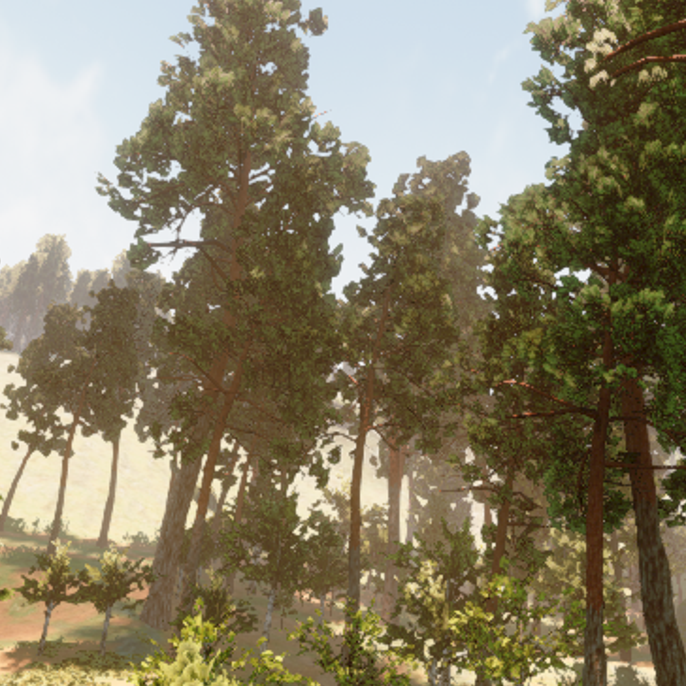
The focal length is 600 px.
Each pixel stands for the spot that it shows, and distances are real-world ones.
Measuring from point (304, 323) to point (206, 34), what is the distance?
26.3 m

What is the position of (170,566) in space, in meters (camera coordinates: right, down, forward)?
(-11.35, 14.36, 38.88)

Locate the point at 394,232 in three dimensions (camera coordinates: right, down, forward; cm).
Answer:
(309, -708, 3821)

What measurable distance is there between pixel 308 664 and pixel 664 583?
24.7 m

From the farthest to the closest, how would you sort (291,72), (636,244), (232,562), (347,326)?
1. (291,72)
2. (347,326)
3. (232,562)
4. (636,244)

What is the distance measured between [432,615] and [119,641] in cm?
1728

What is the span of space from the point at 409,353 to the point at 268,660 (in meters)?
22.4

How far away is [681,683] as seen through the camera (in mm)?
18507

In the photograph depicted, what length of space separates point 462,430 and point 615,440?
3930 centimetres

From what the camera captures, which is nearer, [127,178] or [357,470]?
[357,470]

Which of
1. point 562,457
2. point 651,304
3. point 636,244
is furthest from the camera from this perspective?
point 562,457

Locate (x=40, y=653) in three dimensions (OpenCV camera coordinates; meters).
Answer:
(-15.27, 15.45, 29.67)

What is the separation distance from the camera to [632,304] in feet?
54.4

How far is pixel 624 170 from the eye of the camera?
18873mm

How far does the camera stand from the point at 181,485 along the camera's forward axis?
40.5 meters

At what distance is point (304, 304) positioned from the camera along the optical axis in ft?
116

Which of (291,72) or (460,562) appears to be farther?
(291,72)

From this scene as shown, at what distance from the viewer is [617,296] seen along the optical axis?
734 inches

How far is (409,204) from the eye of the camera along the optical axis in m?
40.0

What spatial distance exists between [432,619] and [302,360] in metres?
14.9

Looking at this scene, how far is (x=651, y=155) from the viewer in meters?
19.0

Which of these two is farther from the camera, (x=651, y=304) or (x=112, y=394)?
(x=112, y=394)

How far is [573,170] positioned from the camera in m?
20.5
